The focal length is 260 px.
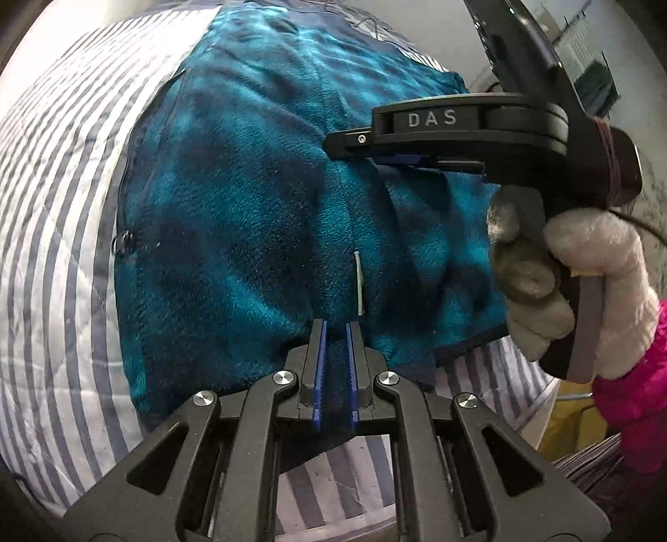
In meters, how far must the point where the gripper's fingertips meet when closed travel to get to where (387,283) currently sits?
0.04

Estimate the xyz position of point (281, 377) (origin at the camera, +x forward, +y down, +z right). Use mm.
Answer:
(79, 37, -17)

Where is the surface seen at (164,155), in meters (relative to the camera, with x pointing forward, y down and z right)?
(0.113, -0.063, -0.096)

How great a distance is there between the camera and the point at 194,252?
104mm

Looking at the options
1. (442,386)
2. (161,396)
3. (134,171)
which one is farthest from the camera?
(442,386)

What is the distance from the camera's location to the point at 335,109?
0.603 ft

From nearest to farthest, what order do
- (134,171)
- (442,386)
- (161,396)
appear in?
(161,396)
(134,171)
(442,386)

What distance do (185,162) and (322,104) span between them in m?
0.12

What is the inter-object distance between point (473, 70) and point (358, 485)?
253.5 centimetres

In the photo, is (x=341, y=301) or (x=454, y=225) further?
(x=454, y=225)

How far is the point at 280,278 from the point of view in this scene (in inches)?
4.70

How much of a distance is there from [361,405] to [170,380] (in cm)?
7.7

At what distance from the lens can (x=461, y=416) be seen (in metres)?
0.06

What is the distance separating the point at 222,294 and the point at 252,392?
0.05m

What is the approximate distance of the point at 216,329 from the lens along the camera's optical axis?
0.323ft

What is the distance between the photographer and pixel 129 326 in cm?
8.4

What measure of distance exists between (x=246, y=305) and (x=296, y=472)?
8.7cm

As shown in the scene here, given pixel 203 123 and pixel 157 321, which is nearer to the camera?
pixel 157 321

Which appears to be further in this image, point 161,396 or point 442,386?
point 442,386

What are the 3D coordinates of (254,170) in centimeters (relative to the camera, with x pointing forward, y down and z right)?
(13.1, -5.3, -4.4)

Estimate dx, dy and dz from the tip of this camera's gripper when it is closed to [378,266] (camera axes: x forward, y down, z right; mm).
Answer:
(10, -34, 26)

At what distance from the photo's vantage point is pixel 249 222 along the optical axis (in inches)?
4.75

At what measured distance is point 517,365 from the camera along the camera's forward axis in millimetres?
175

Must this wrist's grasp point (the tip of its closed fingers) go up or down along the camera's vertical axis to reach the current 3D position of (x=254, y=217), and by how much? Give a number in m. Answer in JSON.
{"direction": "up", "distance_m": 0.059}

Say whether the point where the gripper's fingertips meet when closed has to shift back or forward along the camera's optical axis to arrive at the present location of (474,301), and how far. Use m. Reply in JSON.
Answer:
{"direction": "forward", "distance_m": 0.030}

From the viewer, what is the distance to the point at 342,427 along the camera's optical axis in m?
0.11

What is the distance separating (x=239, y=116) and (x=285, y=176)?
0.06 metres
